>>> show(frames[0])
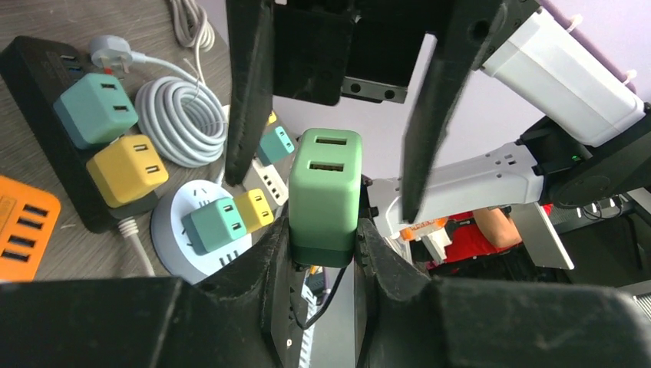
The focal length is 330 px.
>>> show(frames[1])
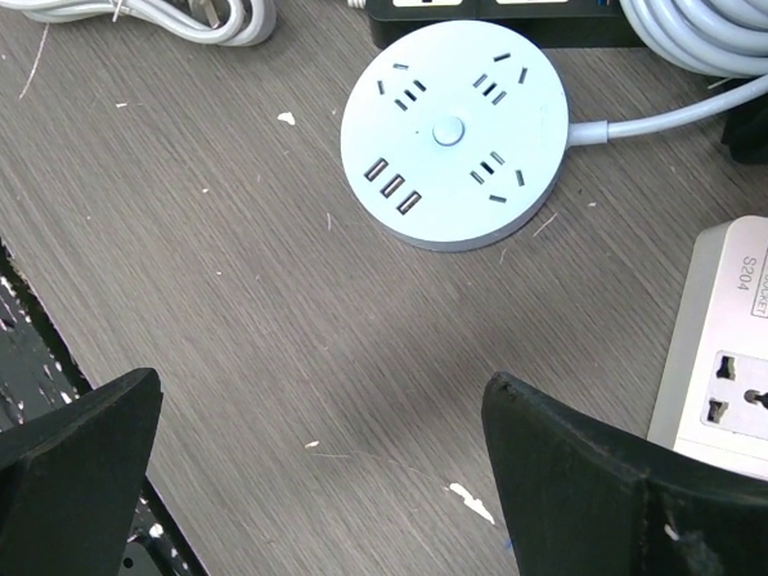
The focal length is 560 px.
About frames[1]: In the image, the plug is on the right.
